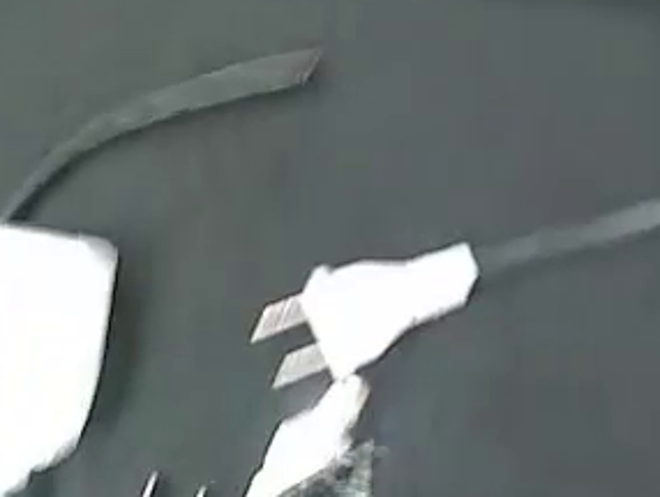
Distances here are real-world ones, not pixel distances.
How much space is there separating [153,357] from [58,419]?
0.086 feet

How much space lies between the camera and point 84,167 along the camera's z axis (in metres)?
0.27

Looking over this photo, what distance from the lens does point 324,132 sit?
0.26 meters

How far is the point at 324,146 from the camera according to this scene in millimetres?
262

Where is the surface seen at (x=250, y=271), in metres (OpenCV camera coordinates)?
(-0.019, 0.006, 0.264)

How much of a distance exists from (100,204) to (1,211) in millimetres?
24

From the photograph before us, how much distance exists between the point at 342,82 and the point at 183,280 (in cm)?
6.3

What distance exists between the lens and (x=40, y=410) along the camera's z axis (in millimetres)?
254

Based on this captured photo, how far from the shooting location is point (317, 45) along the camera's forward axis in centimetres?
26.3

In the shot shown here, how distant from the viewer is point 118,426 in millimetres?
268

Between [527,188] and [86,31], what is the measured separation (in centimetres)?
11.3

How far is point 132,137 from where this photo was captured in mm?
268

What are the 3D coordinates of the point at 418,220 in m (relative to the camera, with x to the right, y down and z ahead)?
(0.022, -0.007, 0.260)

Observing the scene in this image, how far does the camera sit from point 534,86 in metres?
0.26

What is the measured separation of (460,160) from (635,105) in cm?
4.5

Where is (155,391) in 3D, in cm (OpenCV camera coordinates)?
(-4.3, 3.6, 26.7)

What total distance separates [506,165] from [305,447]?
3.31 inches

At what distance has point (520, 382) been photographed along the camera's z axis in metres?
0.26
